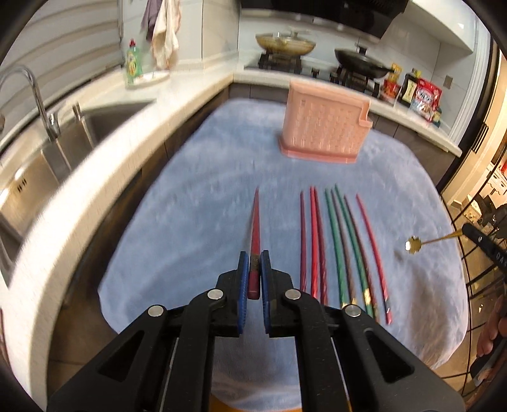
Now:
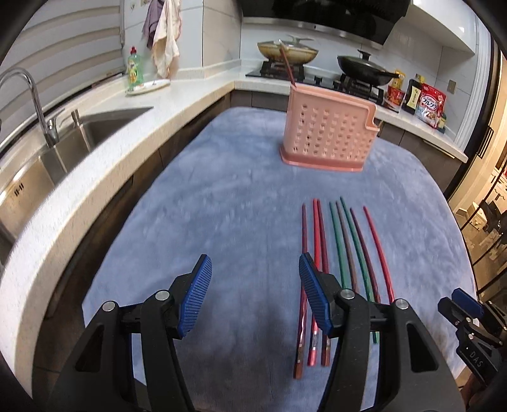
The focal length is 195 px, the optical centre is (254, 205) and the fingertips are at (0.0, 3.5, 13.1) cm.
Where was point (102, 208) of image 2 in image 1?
[115, 198]
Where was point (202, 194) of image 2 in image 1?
[208, 182]
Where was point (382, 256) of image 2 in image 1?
[373, 241]
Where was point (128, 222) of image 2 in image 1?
[141, 209]
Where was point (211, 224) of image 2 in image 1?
[219, 210]
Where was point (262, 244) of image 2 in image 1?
[265, 227]
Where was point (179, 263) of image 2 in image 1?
[192, 245]
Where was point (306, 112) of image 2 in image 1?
[304, 108]
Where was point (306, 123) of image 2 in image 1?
[304, 118]
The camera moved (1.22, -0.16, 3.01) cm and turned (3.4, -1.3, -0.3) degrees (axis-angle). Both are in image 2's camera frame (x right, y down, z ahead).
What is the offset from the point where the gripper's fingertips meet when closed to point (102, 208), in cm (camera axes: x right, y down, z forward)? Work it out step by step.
Match in image 1: (115, 198)
Lens distortion: too large to triangulate
Estimated depth ~ 23.5 cm
Right of the camera ~ -23.4 cm
Down from the camera ~ 0.4 cm
From the fingertips = (right, down, depth) - fingertips = (-23.4, 0.4, 23.5) - (0.0, 3.5, 13.1) = (-23.4, -3.1, 10.4) cm
Between the fingers? no
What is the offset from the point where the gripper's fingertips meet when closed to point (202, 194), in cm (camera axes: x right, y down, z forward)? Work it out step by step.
Match in image 1: (208, 182)
Lens distortion: too large to triangulate
Estimated depth ~ 29.5 cm
Right of the camera ~ -8.1 cm
Down from the camera ~ -1.8 cm
From the fingertips = (right, down, depth) - fingertips = (-8.1, -1.8, 29.5) - (0.0, 3.5, 13.1) = (-8.1, -5.3, 16.4) cm
Between the fingers? no
